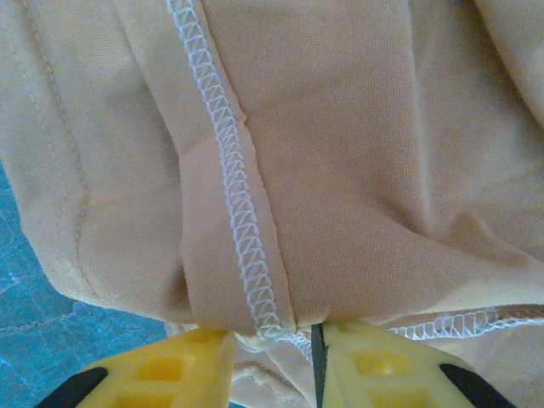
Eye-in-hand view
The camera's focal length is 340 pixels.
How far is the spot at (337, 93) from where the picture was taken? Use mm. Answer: Approx. 91 mm
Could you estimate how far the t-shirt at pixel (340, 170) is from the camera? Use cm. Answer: Approx. 9.6 cm
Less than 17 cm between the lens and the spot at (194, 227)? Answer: Yes
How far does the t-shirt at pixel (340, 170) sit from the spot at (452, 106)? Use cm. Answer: Approx. 4.0 cm
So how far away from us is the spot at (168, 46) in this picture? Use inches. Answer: Approx. 3.5 in
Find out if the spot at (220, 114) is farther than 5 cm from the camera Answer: Yes
